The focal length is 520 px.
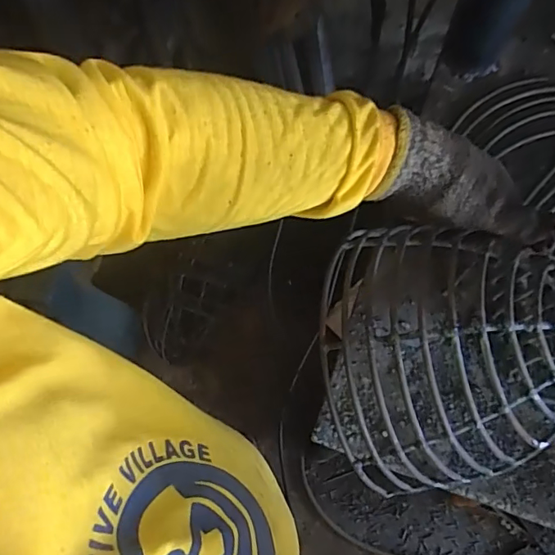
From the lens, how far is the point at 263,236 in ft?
4.378

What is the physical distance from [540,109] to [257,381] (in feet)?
3.122

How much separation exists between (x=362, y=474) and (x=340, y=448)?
3.3 centimetres

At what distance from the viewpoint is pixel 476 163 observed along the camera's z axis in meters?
0.408

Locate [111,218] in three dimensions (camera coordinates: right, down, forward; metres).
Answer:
(-0.095, -0.030, 0.307)

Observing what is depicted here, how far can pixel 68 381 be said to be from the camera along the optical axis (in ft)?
0.858

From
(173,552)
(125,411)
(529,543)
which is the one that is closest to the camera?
(173,552)

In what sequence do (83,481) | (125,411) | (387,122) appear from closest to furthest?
(83,481), (125,411), (387,122)

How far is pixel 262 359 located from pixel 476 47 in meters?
0.926

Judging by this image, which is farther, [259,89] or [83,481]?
[259,89]

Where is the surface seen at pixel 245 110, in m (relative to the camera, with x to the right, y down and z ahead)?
(-0.021, -0.098, 0.345)

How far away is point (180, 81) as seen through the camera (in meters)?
0.334

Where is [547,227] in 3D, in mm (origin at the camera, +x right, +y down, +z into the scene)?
(195, -32, 394)

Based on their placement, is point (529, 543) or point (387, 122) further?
point (529, 543)

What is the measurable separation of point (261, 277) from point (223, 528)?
3.479ft

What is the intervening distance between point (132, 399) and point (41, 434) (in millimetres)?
106

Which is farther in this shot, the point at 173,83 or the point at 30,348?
the point at 173,83

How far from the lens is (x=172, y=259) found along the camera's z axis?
1343 mm

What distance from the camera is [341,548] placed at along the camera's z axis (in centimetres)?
118.3

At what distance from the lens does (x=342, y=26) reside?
1.239m

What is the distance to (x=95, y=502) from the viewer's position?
231 mm

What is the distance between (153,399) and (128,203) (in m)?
0.125

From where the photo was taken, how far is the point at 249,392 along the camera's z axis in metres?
1.343
